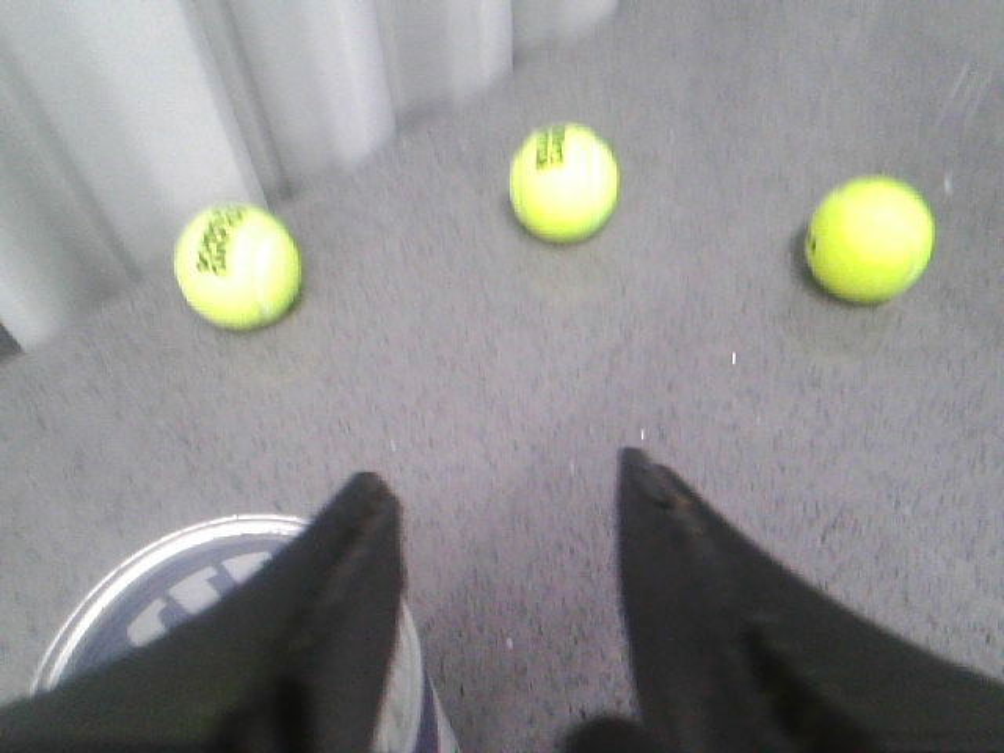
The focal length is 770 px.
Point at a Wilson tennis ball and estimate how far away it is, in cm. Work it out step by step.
Location: (236, 251)
Edge pixels: (237, 204), (237, 328)
Apparent size = 328 - 204 = 124 px
Physical size: about 7.0 cm
Depth = focal length * physical size / apparent size = 770 * 7.0 / 124 = 43.5 cm
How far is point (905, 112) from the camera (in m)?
0.56
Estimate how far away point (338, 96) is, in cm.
53.2
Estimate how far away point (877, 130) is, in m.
0.55
